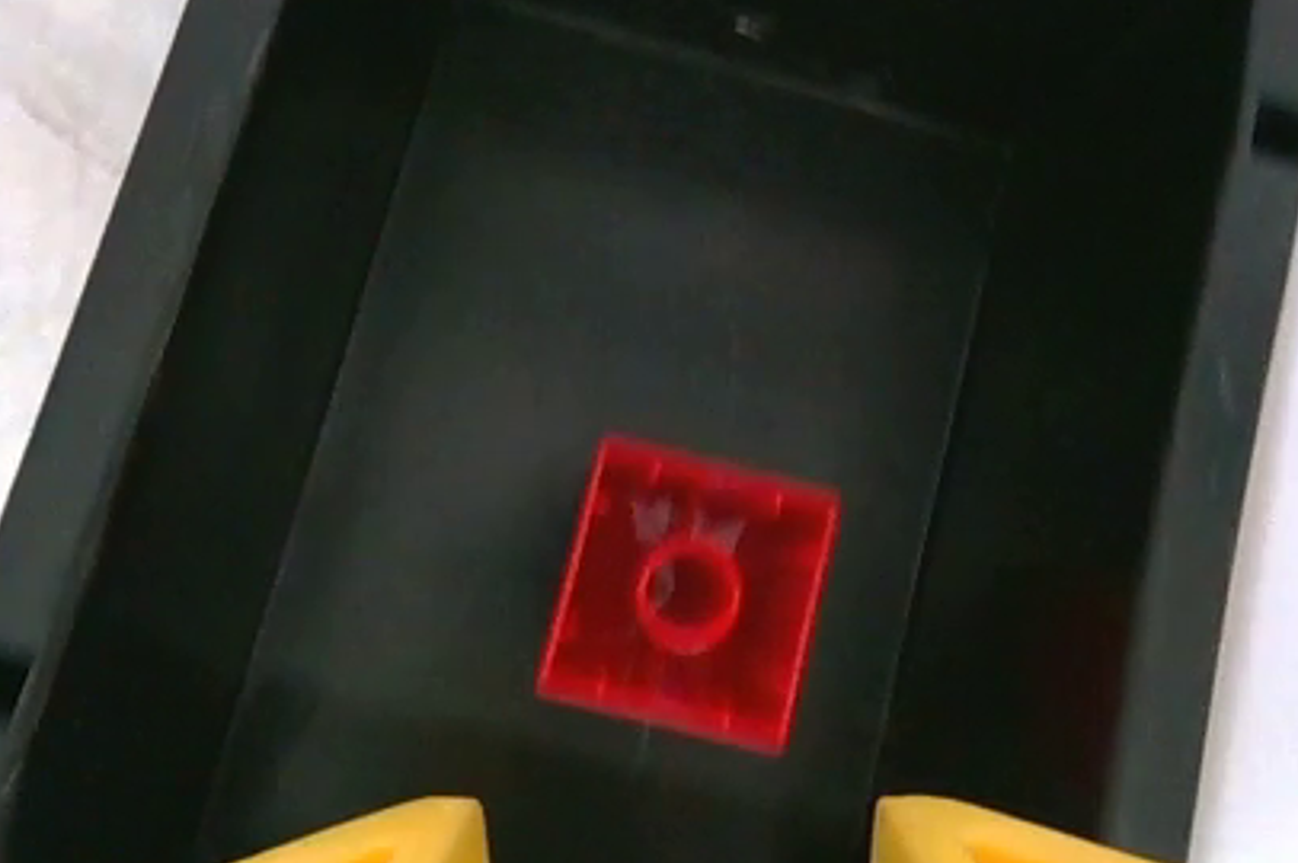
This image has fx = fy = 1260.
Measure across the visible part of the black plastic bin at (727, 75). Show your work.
Real size ≈ 12.0 cm
Edge pixels: (101, 256), (1224, 607)
Size in the image = √((1224 − 101)² + (607 − 256)²) = 1177 px
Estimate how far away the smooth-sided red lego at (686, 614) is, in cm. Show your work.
Real size ≈ 3.4 cm
Edge pixels: (659, 723), (723, 466)
Size in the image = √((723 − 659)² + (723 − 466)²) = 265 px
Depth = focal length × real size / size in the image = 1260 × 3.4 / 265 = 16.2 cm
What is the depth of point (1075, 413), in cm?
16.1
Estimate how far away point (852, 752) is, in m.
0.20
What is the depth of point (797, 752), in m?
0.20
